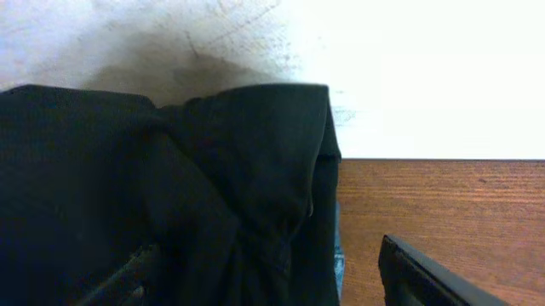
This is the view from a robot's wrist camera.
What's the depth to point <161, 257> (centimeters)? 9.7 centimeters.
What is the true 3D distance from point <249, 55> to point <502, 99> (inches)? 5.7 inches.
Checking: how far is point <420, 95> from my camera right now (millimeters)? 161 millimeters.
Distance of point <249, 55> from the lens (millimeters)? 151 millimeters.
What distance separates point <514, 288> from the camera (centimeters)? 16.9 centimeters.
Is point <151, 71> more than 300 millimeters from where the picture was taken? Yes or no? No.
